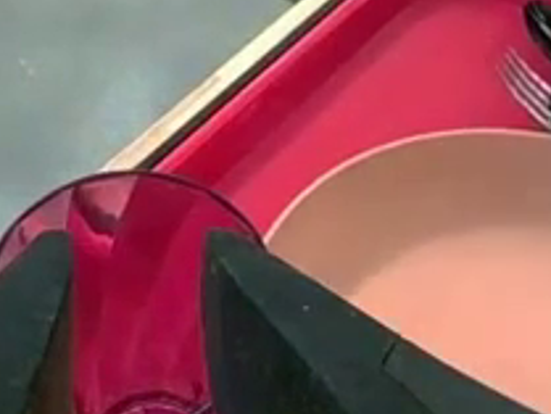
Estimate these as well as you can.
The picture puts the point at [270, 325] at a depth of 8.4 cm.
In this photo, of the point at [304, 362] and the cup at pixel [130, 304], the one closer to the camera is the point at [304, 362].
Looking through the camera, the point at [441, 315] is about 44.2 cm away.
The estimated distance from the cup at pixel [130, 304] to the point at [491, 159] is 23.0 cm.
